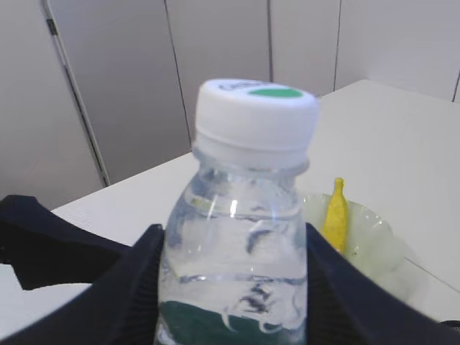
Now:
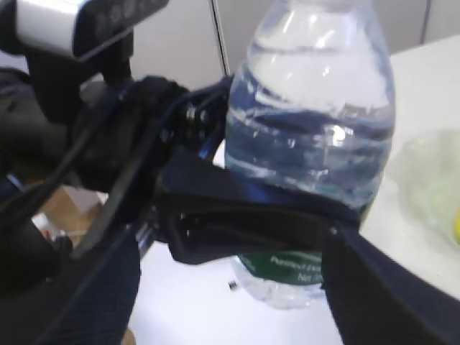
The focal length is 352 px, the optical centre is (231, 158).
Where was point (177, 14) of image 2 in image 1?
[36, 109]
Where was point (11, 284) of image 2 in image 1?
out of view
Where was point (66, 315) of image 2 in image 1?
on the gripper
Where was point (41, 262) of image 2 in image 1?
out of view
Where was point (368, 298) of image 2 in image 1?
on the gripper
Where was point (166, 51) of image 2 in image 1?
[26, 146]
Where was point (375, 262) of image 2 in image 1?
on the gripper
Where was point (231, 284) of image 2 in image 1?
out of view
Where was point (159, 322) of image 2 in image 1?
out of view
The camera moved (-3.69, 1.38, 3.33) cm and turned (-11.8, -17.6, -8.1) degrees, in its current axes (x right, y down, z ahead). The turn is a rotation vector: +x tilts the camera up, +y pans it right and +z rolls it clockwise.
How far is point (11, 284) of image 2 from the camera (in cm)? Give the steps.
In image 1: out of view, so can't triangulate
Depth by eye ≈ 44.5 cm
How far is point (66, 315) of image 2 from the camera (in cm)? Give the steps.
In image 1: it moves with the camera, so can't triangulate
Depth by eye ≈ 7.0 cm
